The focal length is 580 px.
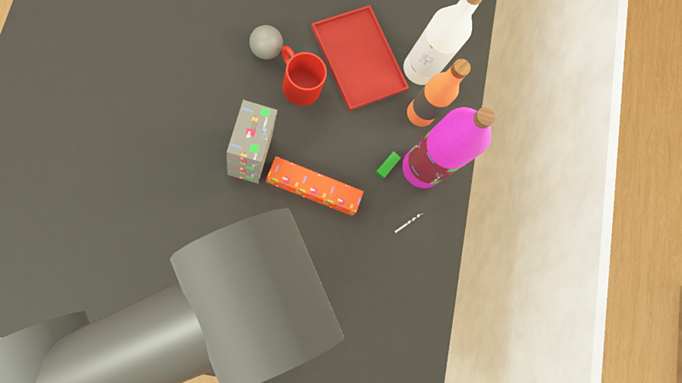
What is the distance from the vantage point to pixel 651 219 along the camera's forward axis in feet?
6.828

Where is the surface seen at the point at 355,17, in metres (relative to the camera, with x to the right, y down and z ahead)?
(0.032, -0.374, 1.237)

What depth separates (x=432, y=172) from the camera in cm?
107.7

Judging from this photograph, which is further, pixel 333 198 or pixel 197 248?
pixel 333 198

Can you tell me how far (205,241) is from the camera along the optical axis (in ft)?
1.333

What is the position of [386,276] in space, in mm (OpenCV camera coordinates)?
(89, 168, 1128)

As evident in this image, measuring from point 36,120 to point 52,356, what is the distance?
72.8 cm

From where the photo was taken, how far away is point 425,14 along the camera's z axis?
4.177 ft

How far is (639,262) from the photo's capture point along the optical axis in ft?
6.678

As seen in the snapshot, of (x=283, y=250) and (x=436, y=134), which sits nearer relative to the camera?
(x=283, y=250)

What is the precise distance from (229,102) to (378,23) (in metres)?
0.364

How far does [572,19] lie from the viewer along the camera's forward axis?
1.411 metres

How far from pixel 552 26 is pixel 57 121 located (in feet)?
3.971

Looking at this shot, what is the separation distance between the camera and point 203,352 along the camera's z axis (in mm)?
429

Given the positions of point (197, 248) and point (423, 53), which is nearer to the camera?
point (197, 248)

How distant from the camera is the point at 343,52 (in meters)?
1.214

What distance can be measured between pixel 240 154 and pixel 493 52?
1239mm
